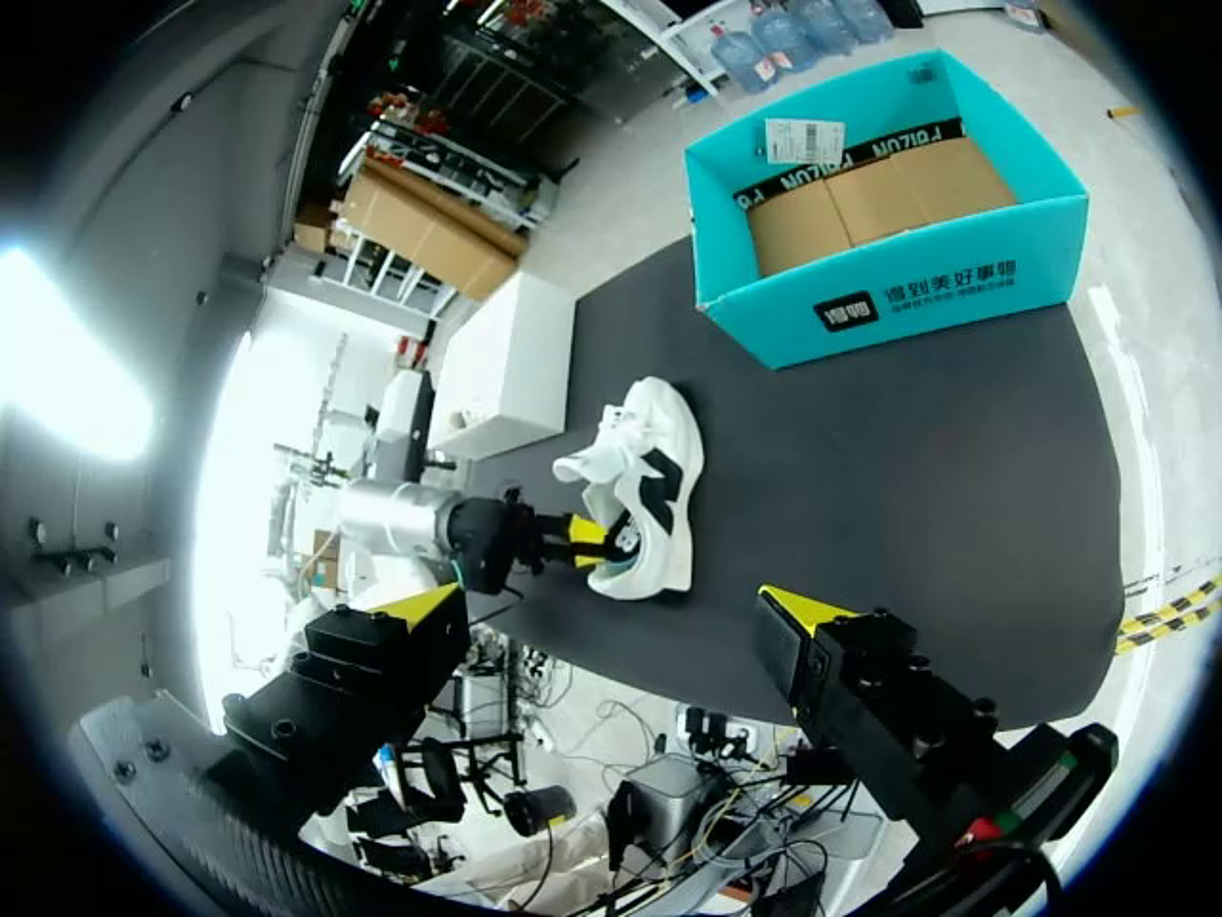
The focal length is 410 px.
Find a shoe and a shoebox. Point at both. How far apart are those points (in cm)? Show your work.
Shoe: pixel (642, 467), depth: about 46.6 cm
Shoebox: pixel (799, 247), depth: about 44.2 cm
Gap across the image: about 35.4 cm
Depth gap = 46.6 - 44.2 = 2.4 cm
Total distance = sqrt(gap across the image^2 + depth gap^2) = sqrt(35.4^2 + 2.4^2) = 35.5 cm
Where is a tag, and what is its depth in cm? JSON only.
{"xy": [795, 142], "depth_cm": 37.2}
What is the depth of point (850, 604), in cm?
32.9
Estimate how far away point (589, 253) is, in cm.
239.7
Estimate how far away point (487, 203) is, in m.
2.961
